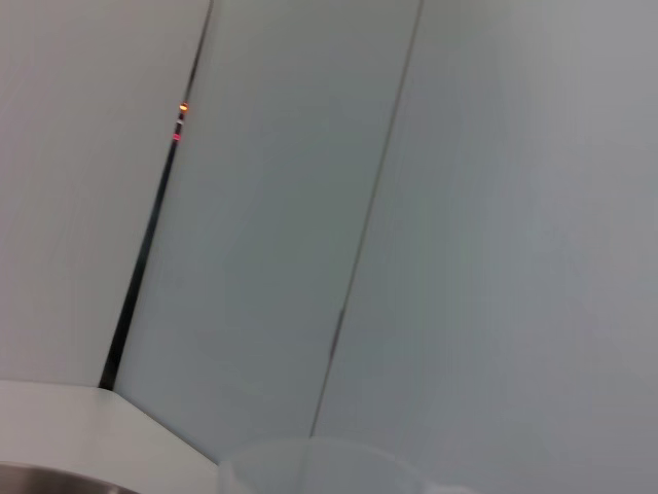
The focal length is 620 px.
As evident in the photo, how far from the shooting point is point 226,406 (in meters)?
0.678

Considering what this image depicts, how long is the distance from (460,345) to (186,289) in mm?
396

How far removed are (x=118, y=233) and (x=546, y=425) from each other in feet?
1.927

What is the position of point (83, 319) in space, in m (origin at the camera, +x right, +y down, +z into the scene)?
(-0.325, 0.091, 0.808)

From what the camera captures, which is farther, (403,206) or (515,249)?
(403,206)

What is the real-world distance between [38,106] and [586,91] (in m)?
0.588

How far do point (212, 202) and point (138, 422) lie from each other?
0.908 feet

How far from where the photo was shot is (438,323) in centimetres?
51.6

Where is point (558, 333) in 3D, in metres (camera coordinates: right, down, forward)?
(0.159, 0.061, 0.447)

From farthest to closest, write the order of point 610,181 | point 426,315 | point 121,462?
point 121,462, point 426,315, point 610,181

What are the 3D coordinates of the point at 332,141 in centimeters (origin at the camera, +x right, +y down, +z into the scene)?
(-0.3, -11.1, 64.3)

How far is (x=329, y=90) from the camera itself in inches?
26.06

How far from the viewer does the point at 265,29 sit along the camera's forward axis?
0.762 m

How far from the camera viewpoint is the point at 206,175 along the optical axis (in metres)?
0.792

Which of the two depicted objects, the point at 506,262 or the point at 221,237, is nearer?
the point at 506,262

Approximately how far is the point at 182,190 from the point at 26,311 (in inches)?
9.37

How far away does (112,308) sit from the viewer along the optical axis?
2.722 feet

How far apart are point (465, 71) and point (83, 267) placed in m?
0.528

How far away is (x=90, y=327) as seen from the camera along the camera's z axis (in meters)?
0.817

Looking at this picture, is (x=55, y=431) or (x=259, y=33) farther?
(x=259, y=33)

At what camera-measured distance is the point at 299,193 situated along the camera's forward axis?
663 millimetres

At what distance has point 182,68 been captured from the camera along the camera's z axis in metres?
0.823

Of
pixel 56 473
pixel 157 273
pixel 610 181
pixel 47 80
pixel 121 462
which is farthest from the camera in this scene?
pixel 157 273
